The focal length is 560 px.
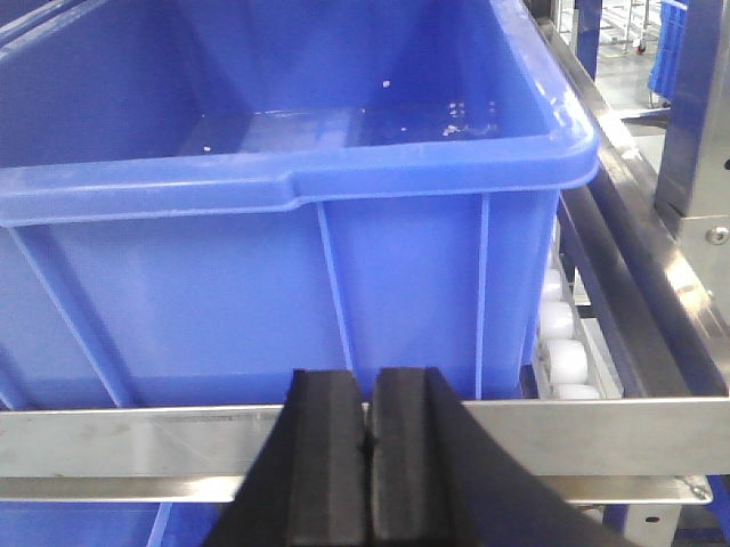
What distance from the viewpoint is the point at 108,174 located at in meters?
0.226

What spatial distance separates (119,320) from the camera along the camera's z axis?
0.291m

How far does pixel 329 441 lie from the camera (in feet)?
0.295

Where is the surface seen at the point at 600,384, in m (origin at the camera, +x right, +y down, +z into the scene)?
(0.143, 0.079, 0.341)

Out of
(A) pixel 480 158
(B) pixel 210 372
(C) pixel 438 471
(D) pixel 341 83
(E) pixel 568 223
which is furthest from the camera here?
(D) pixel 341 83

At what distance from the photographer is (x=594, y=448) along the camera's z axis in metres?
0.308

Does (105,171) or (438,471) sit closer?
(438,471)

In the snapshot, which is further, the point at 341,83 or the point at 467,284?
the point at 341,83

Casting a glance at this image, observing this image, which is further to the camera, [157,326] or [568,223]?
[568,223]

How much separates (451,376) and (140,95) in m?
0.428

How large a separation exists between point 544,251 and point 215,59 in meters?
0.535

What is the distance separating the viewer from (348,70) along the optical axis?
0.666m

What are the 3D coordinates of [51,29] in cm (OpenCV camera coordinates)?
(-23.7, -17.3, 43.6)

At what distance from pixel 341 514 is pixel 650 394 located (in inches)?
12.63

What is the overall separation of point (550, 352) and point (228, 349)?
0.199 m

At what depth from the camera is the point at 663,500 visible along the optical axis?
1.056 feet

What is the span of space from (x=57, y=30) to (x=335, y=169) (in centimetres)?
34.8

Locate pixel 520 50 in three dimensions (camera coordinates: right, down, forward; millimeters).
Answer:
(81, -104, 289)

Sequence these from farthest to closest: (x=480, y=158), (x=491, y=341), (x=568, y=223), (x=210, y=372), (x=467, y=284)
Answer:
(x=568, y=223) > (x=210, y=372) > (x=491, y=341) > (x=467, y=284) > (x=480, y=158)

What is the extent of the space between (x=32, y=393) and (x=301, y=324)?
0.179 metres

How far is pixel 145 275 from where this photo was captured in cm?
26.7

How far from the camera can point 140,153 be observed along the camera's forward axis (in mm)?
548

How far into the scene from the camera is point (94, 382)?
32.5 cm
